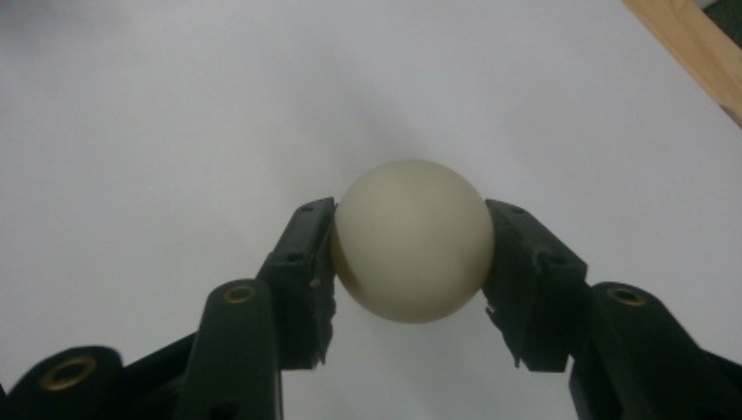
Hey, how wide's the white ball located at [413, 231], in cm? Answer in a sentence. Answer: The white ball located at [413, 231] is roughly 3.9 centimetres across.
